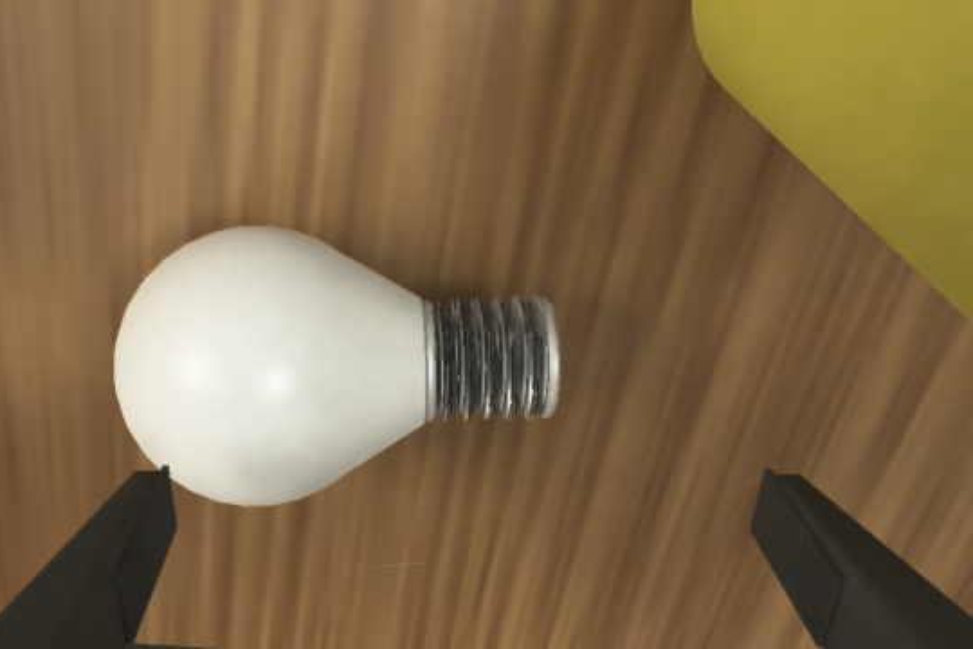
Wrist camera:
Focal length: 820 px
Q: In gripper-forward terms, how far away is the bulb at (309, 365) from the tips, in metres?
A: 0.019 metres
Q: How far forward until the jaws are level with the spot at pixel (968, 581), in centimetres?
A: 7.9 centimetres
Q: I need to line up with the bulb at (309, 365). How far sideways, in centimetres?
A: 2.6 centimetres to the left
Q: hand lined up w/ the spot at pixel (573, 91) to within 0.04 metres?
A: No
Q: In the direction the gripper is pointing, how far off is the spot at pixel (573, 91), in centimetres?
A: 7.0 centimetres
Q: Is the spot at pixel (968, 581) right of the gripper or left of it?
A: Right
